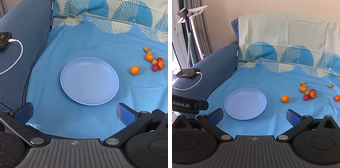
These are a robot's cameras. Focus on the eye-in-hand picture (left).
What's the actual width across the empty pale blue plate at 89,81? -> 7.6 in
how far apart the blue sofa armrest at 9,63 and the empty pale blue plate at 89,81 -> 10.2 in
Could you estimate how far the blue sofa armrest at 9,63 is from the camera? -> 11.9 in
